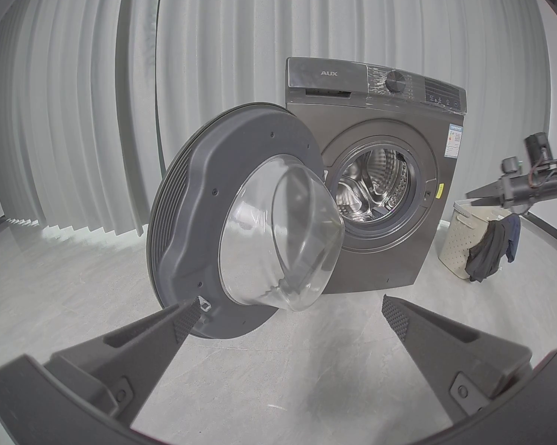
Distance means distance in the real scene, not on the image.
Let me check the distance from the point at (358, 251) to the point at (119, 112). Answer in a sentence.
The real-world distance between the point at (358, 251) and the point at (119, 112) is approximately 1.343 m.
Are the camera and the point at (112, 240) more than 0.73 m apart? Write 1 for yes and 0 for no.
1
Depth ordering question: the point at (119, 112) in front of the point at (330, 78) relative to the camera? Write 1 for yes and 0 for no.
0
